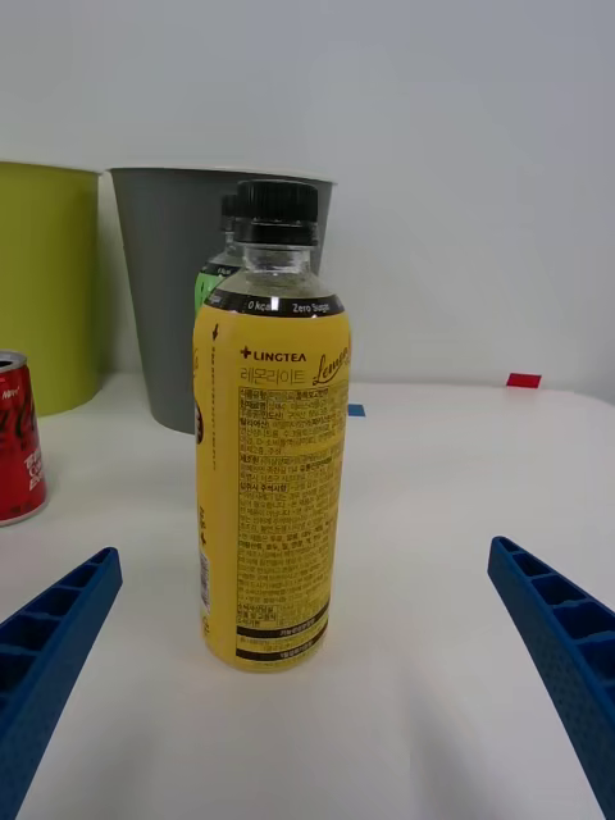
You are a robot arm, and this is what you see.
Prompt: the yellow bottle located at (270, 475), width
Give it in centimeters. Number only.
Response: 5.9

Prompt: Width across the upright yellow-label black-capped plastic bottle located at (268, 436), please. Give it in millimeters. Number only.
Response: 59

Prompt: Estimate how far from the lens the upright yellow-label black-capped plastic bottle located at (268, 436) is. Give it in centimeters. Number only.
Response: 18.4

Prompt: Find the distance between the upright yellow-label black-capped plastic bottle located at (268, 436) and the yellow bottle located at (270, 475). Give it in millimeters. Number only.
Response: 17

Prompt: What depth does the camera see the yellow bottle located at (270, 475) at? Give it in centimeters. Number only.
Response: 19.0

